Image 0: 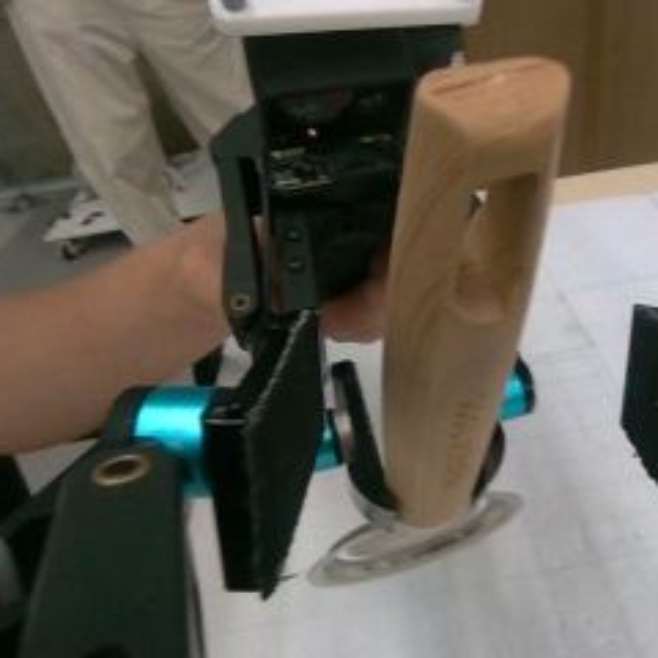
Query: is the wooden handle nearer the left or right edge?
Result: right
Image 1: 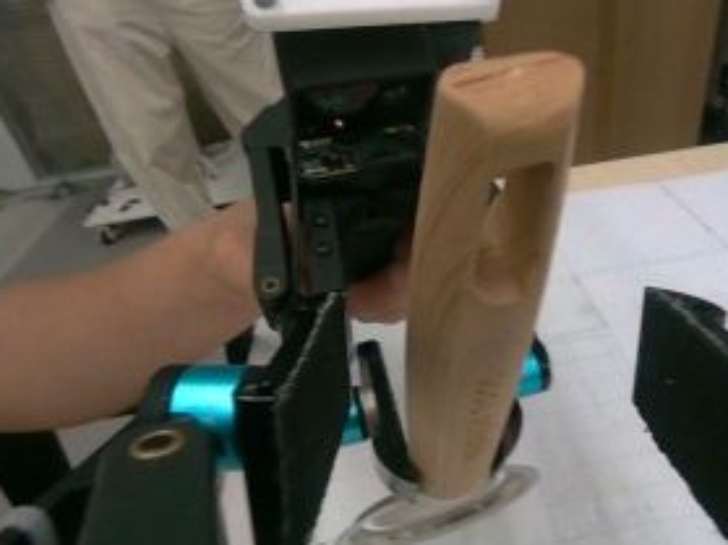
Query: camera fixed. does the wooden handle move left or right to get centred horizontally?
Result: left
